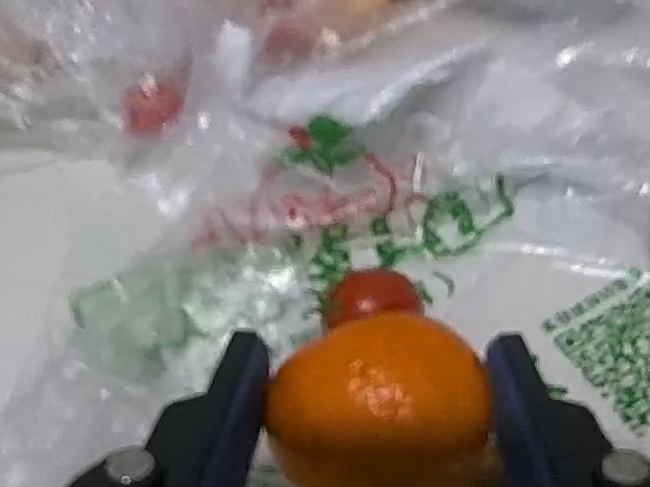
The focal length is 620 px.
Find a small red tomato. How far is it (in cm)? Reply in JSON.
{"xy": [373, 295], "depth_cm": 16.9}
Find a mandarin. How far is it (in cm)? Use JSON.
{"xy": [378, 425], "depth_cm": 10.2}
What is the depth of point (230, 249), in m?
0.195
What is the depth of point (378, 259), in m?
0.207
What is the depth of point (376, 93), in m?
0.206
